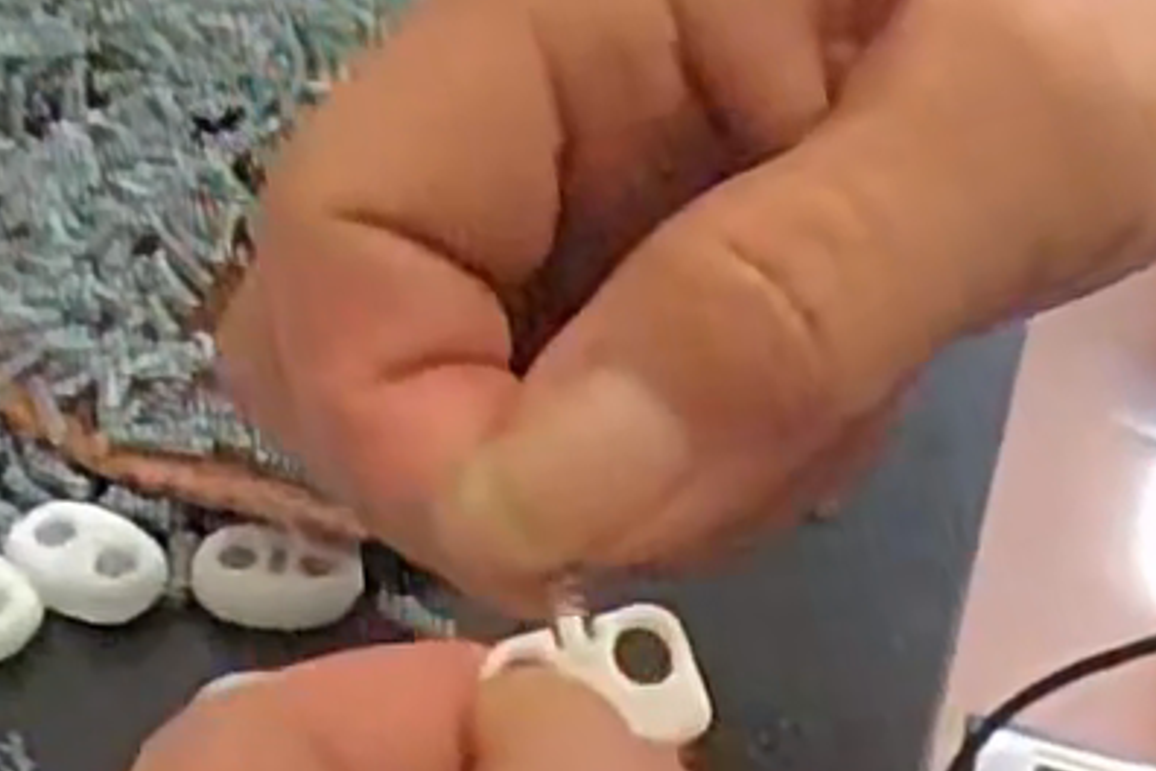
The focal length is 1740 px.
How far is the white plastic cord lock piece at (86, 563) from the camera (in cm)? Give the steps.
Edges: (5, 554), (166, 554)
Physical size ~ 2.2 cm
Size in the image = 166 - 5 = 161 px
Depth = focal length * physical size / size in the image = 1740 * 2.2 / 161 = 23.8 cm
